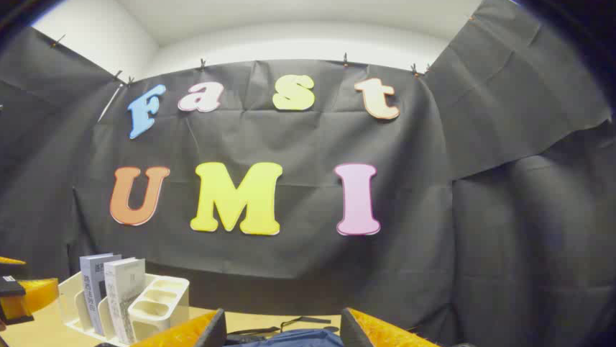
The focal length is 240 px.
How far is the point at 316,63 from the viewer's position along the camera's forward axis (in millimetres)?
1170

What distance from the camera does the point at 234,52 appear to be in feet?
4.027

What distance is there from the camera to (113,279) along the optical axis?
322 mm

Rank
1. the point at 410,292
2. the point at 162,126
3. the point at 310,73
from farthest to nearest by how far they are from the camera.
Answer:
the point at 310,73 > the point at 162,126 > the point at 410,292

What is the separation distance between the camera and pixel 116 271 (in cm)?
33.6

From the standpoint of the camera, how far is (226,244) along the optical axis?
80.0 centimetres

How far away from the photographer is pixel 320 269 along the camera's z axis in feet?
2.560

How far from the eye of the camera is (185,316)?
0.455 m

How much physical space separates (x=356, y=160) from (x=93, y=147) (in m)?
1.394

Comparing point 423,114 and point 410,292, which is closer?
point 410,292

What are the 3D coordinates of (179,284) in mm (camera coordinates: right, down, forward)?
(-358, 333, 516)

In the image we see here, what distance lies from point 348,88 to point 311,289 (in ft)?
3.386

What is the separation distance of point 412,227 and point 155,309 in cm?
90.3

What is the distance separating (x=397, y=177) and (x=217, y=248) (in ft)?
2.503

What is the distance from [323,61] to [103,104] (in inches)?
53.30

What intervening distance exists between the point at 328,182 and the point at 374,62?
2.914ft

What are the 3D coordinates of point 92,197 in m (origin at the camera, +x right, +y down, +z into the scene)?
(-1.053, 0.052, 0.802)

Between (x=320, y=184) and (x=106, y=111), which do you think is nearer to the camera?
(x=320, y=184)

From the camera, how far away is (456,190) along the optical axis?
0.810 meters

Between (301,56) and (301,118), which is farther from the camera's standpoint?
(301,56)

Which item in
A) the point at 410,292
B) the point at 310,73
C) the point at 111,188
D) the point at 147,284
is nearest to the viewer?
the point at 147,284

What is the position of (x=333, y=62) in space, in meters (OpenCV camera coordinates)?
(0.156, -0.712, 1.181)

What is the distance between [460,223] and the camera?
74.8cm
